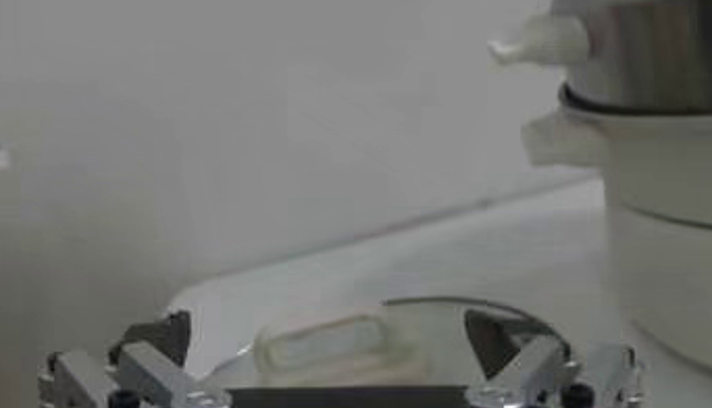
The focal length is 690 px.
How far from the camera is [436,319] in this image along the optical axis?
530 millimetres

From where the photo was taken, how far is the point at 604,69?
0.358 meters

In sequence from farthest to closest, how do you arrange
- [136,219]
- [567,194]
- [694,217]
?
[136,219] → [567,194] → [694,217]

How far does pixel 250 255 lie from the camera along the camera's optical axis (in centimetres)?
76.3

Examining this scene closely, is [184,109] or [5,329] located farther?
[5,329]

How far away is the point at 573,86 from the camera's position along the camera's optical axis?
1.319 feet

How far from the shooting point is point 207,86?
71.1 cm

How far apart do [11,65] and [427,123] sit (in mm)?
458

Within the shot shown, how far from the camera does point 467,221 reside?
2.329ft

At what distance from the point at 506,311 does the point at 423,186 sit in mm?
244

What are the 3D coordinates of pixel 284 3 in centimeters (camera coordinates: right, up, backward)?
(-7.4, 20.5, -68.3)

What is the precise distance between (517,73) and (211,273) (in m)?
0.395

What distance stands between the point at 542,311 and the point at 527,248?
11.6 cm

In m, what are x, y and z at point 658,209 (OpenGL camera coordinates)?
(0.154, -0.002, -0.364)

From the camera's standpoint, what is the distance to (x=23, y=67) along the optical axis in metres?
0.713

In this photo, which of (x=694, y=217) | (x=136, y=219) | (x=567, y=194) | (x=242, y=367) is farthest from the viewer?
(x=136, y=219)

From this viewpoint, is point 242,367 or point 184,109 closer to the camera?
point 242,367

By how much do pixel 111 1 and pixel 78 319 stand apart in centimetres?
37.6

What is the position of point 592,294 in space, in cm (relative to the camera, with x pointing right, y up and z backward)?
(16.5, -6.3, -50.2)

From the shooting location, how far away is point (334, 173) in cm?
73.3

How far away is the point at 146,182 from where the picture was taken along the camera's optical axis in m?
0.746

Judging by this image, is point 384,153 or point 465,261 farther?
point 384,153

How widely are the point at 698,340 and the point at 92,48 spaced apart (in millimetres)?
614
